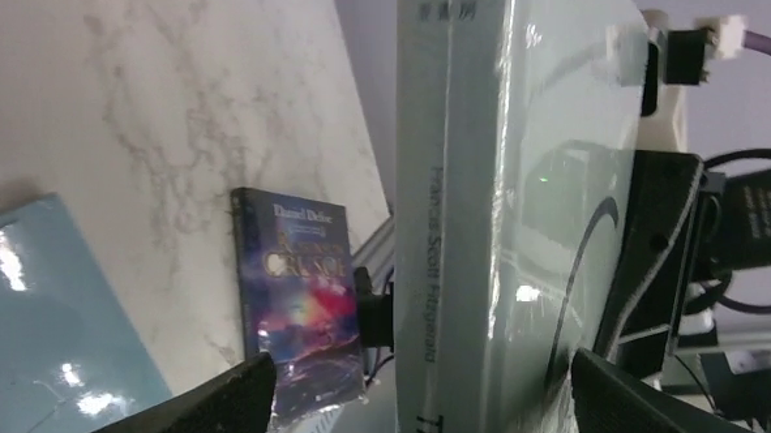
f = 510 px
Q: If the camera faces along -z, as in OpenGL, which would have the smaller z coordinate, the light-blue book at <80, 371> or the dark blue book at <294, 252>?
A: The dark blue book
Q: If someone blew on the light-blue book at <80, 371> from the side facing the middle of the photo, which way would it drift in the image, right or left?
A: Left
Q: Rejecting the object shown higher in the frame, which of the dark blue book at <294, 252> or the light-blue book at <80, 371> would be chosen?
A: The light-blue book
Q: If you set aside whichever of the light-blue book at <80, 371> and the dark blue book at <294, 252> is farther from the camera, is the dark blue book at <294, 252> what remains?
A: No
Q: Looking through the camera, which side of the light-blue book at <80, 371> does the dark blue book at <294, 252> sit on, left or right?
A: Right
